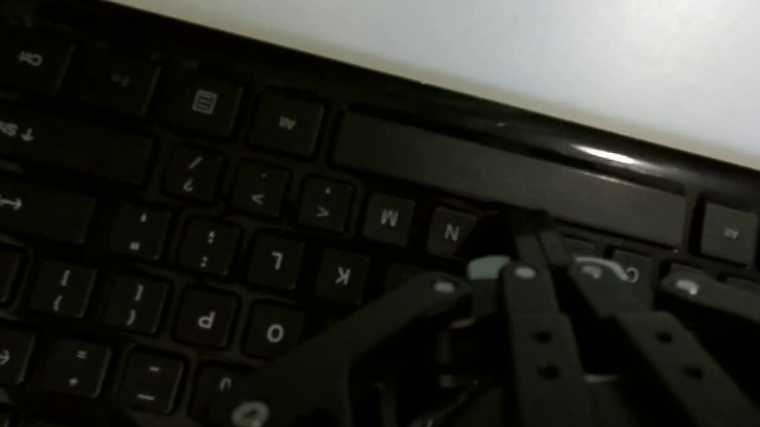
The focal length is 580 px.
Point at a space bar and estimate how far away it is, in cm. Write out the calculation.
Pixel: (402, 152)
Edge pixels: (338, 137), (683, 221)
Size in pixels = √((683 - 338)² + (221 - 137)²) = 355 px
Actual size ≈ 10.9 cm
Distance from the camera = focal length · actual size / size in pixels = 580 · 10.9 / 355 = 17.8 cm
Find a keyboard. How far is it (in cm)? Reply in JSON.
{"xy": [188, 183], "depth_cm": 16.1}
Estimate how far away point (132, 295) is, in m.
0.15
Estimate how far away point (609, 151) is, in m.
0.18
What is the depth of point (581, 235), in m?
0.18
